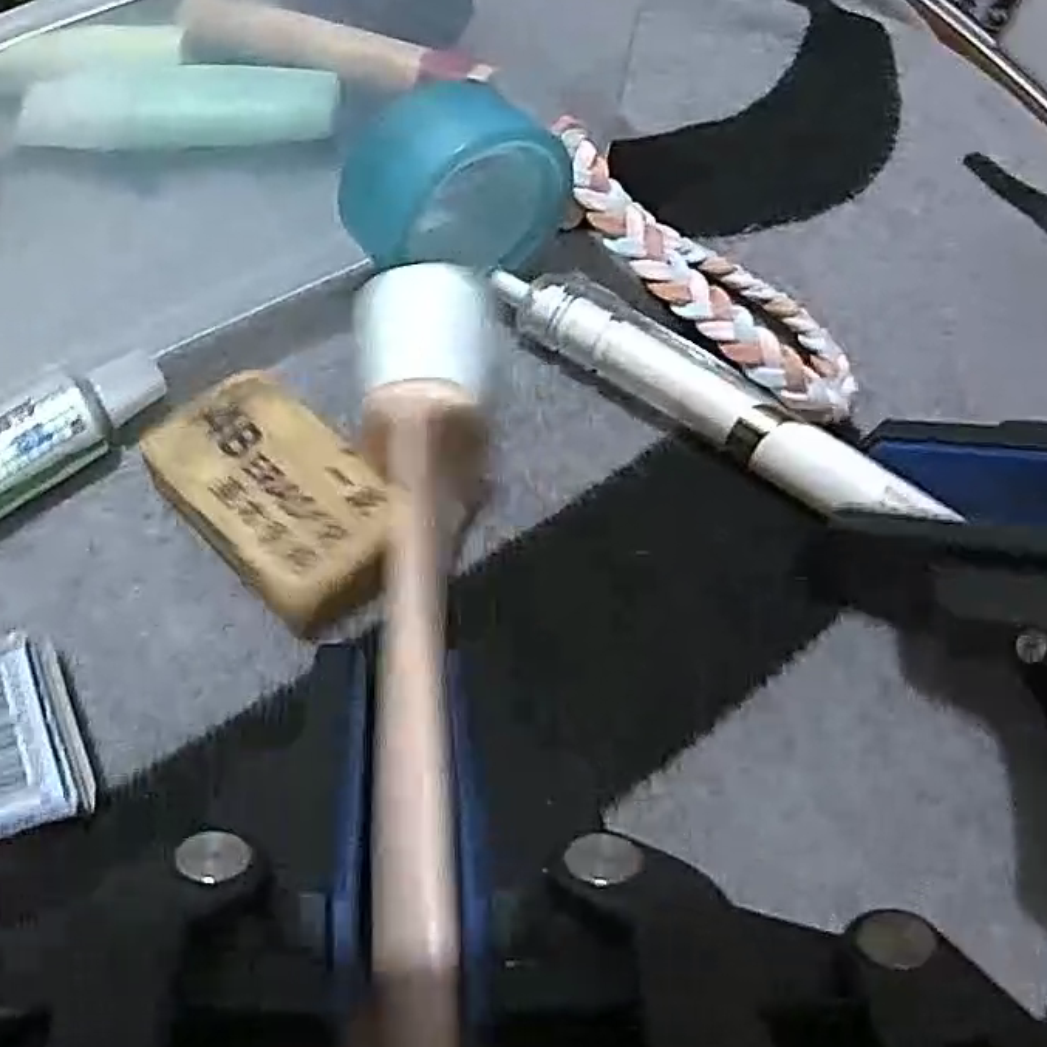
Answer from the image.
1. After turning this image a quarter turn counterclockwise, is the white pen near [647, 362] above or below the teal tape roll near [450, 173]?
above
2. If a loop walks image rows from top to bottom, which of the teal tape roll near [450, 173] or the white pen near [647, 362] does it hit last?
the white pen
